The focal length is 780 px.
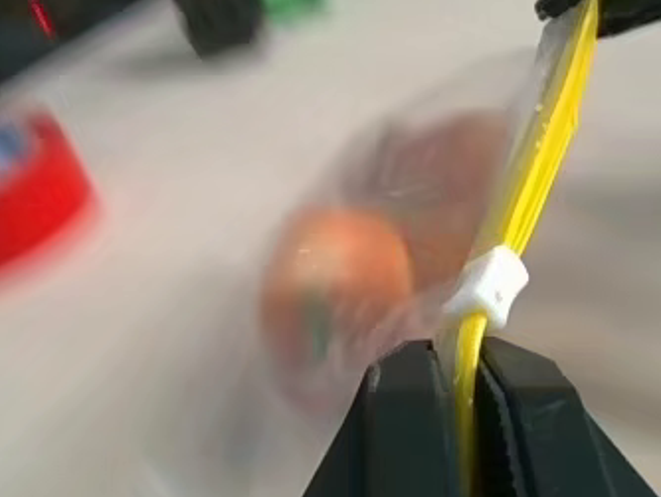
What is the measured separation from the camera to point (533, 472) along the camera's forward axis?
6.5 cm

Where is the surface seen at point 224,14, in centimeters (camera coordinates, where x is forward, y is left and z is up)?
(51.5, 6.7, 14.9)

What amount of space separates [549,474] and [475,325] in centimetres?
2.7

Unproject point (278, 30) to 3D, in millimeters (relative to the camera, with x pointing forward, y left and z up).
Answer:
(555, 35, 150)

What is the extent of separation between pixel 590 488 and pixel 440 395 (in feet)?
0.057

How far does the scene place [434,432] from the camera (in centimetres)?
7.0

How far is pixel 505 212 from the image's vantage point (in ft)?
0.343

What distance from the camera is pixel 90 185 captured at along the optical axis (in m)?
0.423

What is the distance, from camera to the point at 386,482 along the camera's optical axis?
0.065 m

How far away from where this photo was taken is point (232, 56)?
0.538 m

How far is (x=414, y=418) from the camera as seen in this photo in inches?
2.83

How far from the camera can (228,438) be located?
235 millimetres

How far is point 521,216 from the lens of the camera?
105 millimetres

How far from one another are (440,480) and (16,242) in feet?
1.161

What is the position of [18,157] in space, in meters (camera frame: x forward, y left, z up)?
(0.384, 0.148, 0.043)

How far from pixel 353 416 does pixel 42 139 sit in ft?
1.167
